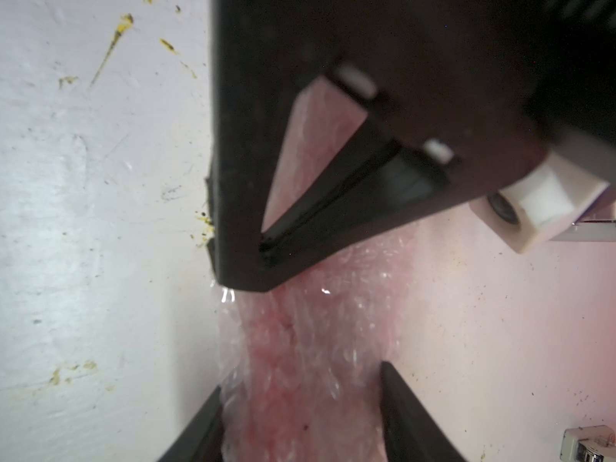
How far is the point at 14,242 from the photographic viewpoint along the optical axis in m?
0.093

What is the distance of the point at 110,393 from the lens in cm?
10.7

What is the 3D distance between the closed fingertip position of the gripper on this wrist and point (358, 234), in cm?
5.8

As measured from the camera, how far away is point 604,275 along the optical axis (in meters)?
0.340

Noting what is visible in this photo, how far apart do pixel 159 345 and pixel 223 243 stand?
0.264 feet

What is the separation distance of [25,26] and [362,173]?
0.124m

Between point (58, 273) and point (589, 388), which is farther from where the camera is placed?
point (589, 388)

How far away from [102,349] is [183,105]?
9.9 cm

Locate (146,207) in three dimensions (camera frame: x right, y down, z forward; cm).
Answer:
(-6.7, -0.9, 10.9)

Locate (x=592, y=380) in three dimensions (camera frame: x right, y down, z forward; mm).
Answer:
(389, 190, 341)

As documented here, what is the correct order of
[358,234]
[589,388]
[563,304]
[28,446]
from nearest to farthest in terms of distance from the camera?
1. [358,234]
2. [28,446]
3. [563,304]
4. [589,388]

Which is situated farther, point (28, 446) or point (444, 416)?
point (444, 416)

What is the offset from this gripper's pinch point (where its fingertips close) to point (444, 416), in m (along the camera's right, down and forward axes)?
(0.106, 0.087, 0.108)

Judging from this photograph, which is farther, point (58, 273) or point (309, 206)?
point (58, 273)

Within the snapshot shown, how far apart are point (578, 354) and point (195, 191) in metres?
0.469

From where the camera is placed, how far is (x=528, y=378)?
261 mm

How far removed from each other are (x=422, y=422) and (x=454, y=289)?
0.515 ft

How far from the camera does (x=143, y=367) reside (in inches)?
4.41

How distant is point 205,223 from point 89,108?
0.056 meters

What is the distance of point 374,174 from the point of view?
0.207ft

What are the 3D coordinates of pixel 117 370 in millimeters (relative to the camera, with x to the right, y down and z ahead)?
(-78, 53, 108)

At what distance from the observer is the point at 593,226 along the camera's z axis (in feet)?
0.680

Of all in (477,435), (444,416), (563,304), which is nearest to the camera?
(444,416)

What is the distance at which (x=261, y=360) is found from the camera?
118 mm

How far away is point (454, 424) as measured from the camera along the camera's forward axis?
210mm

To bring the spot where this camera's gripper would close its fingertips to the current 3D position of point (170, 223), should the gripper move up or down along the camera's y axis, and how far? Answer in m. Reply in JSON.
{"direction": "up", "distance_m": 0.053}

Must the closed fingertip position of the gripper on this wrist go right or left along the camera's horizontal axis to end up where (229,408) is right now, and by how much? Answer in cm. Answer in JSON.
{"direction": "left", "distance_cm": 2.4}
